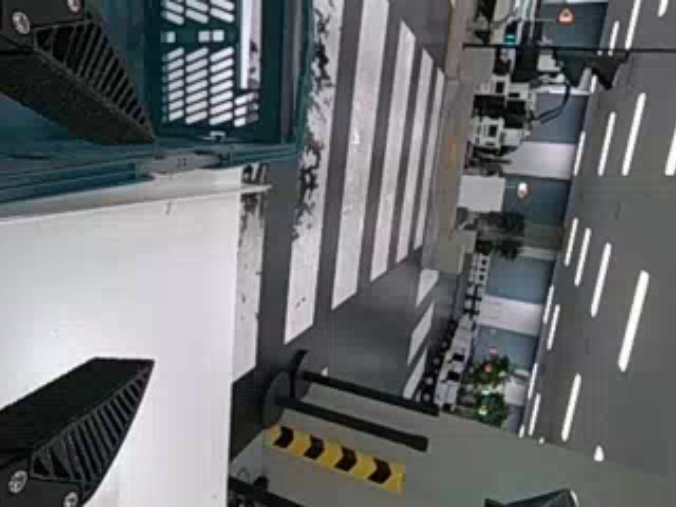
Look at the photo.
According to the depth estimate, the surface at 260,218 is 2.16m from the camera.
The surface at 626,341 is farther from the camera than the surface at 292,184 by 3.35m.
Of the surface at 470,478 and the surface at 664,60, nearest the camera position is the surface at 470,478.
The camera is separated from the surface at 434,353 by 10.23m.
